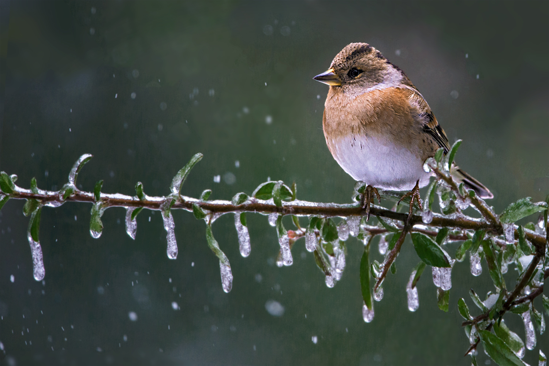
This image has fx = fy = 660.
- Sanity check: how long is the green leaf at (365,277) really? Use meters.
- That's around 0.037 m.
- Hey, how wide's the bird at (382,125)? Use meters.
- Roughly 0.075 m.
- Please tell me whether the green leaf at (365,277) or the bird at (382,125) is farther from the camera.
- The bird, by depth.
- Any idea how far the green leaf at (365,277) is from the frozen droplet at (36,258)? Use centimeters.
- Close to 20.0 cm.
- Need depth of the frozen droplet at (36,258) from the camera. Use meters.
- I'd say 0.407 m.
